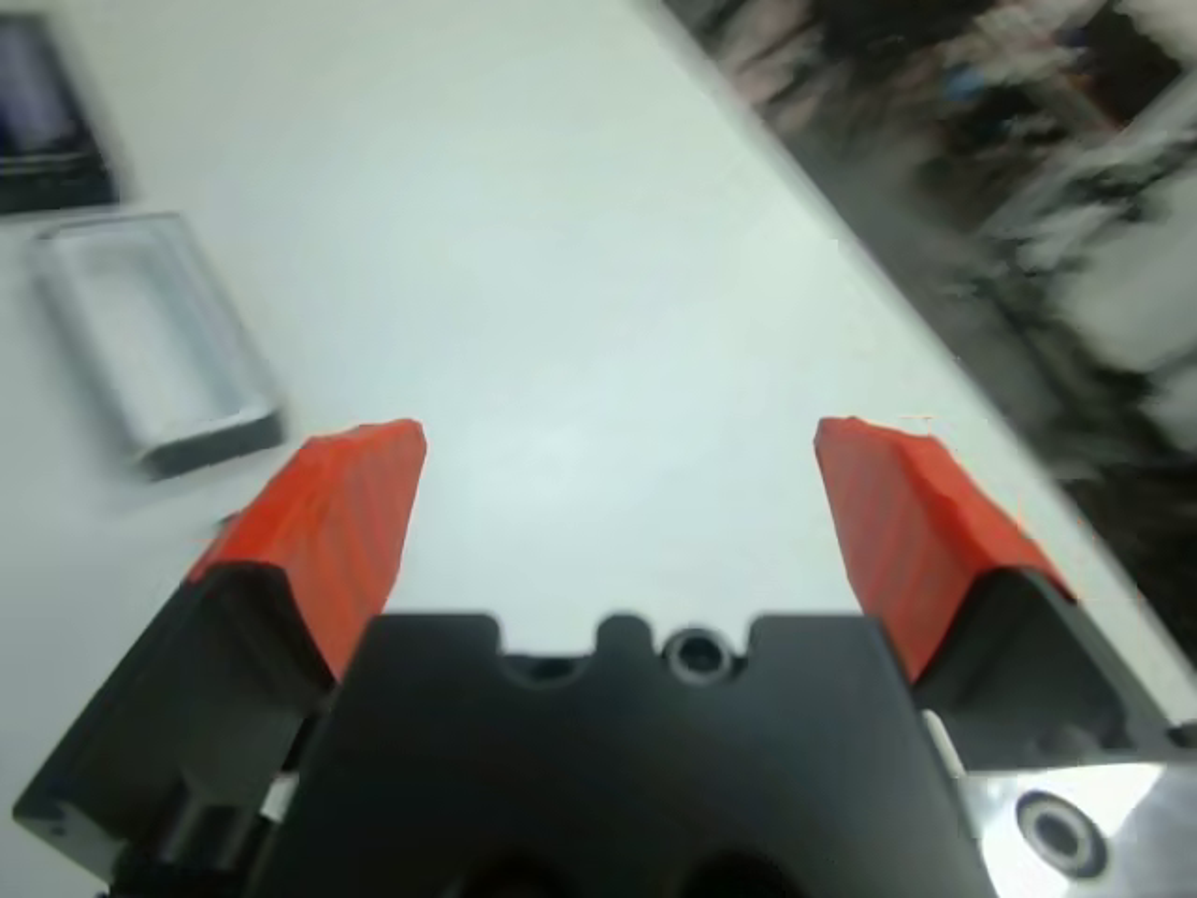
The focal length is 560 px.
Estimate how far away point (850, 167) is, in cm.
250.0
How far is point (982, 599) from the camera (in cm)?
7.3
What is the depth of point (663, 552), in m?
0.279
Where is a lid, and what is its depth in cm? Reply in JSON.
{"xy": [51, 115], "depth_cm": 21.3}
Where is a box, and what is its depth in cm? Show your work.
Pixel: (152, 337)
Edges: (91, 219), (221, 461)
Size in the image = √((221 - 91)² + (461 - 219)²) = 275 px
Actual size ≈ 10.6 cm
Depth = focal length · actual size / size in the image = 560 · 10.6 / 275 = 21.6 cm
